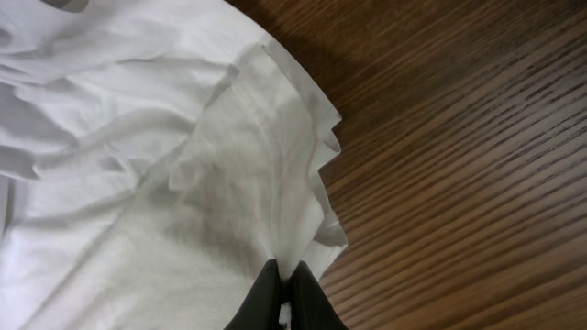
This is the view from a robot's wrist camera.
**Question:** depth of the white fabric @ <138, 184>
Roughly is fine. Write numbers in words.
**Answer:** eighteen centimetres

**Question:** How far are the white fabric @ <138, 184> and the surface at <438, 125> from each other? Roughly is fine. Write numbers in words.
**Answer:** eighteen centimetres

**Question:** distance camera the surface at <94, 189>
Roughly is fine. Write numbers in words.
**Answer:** nineteen centimetres

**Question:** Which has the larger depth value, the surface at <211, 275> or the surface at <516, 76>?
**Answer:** the surface at <211, 275>

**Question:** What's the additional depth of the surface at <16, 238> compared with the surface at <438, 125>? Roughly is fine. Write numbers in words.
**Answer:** five centimetres

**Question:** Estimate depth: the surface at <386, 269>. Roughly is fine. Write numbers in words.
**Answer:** nineteen centimetres

